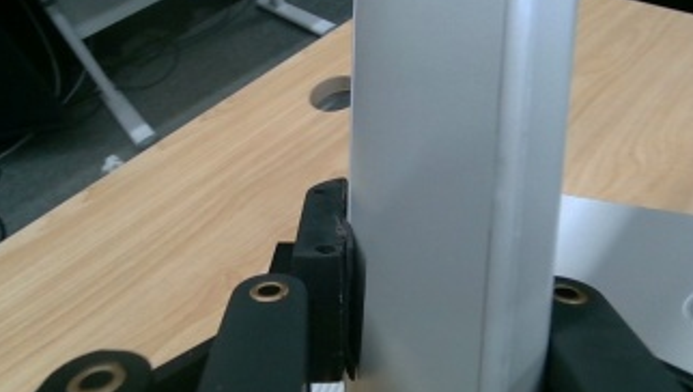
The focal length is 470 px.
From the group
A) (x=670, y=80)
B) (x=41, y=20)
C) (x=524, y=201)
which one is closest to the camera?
(x=524, y=201)

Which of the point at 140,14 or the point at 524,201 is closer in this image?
the point at 524,201

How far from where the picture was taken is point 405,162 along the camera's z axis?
7.1cm

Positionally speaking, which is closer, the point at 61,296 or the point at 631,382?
the point at 631,382

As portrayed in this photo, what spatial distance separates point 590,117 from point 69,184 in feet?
5.064

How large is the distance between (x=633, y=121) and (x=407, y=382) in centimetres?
32.7

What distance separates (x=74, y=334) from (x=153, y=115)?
1.454 metres

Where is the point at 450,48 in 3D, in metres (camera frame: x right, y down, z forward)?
(0.014, -0.020, 0.062)

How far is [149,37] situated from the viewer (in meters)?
1.990

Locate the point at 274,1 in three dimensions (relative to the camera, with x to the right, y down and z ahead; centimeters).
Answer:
(-29.0, -78.1, 186.2)

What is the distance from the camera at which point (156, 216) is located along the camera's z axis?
14.08 inches

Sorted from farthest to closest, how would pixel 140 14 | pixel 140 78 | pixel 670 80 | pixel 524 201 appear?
pixel 140 14 > pixel 140 78 > pixel 670 80 > pixel 524 201

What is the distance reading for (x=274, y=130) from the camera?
0.396m

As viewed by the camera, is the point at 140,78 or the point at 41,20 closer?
the point at 41,20

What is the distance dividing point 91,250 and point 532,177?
363 mm

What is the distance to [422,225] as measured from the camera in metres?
0.069

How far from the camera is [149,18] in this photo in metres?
1.989

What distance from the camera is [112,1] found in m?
1.544

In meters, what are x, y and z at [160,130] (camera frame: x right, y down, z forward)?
(-0.621, -0.219, 1.549)

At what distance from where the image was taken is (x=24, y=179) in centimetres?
152.1

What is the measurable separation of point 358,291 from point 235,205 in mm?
274

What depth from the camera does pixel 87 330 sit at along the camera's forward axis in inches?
11.91

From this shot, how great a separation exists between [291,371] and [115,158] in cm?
162.7
